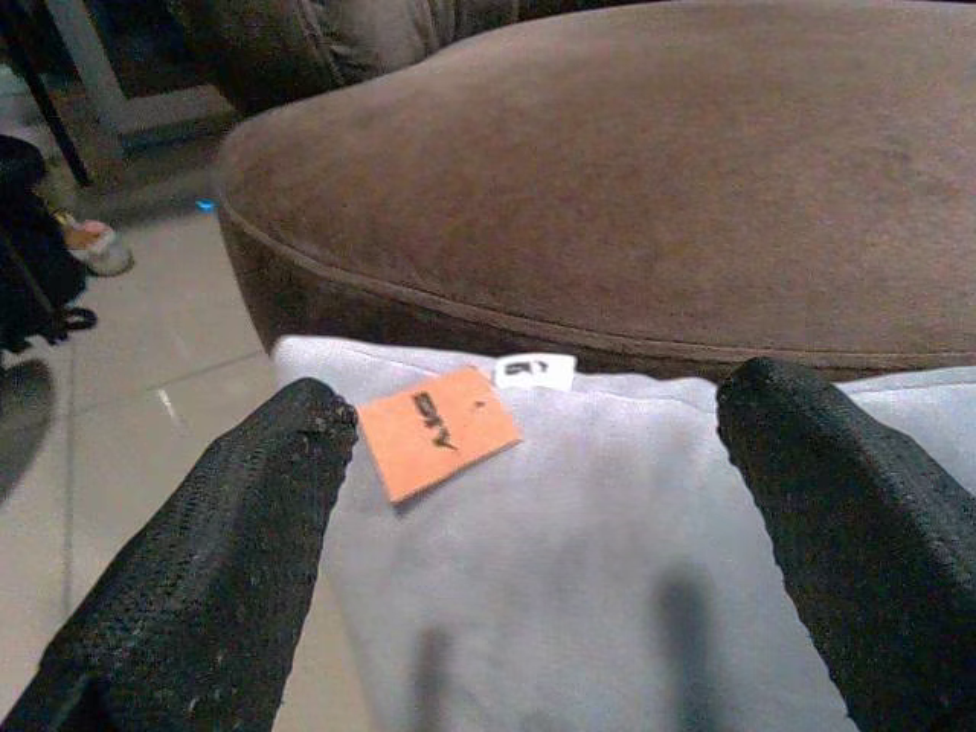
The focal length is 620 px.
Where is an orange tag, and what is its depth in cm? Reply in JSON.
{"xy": [443, 426], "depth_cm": 23.0}
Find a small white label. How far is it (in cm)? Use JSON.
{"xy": [526, 369], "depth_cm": 24.2}
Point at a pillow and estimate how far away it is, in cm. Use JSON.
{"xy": [587, 580], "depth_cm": 19.6}
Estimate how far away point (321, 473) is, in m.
0.092
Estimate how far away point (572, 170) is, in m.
0.293
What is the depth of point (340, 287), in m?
0.319
